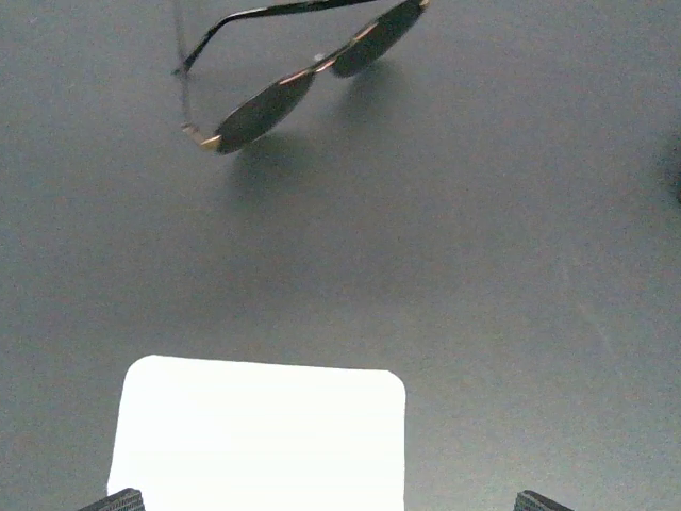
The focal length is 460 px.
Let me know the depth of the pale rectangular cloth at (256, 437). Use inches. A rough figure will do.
9 in.
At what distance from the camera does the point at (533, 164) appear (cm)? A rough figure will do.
27 cm.
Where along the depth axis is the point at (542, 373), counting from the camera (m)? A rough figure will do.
0.24 m.
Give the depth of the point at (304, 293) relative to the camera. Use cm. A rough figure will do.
24 cm.
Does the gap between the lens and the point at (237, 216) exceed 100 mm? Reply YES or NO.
YES.
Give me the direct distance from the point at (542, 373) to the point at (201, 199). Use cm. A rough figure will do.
20 cm.
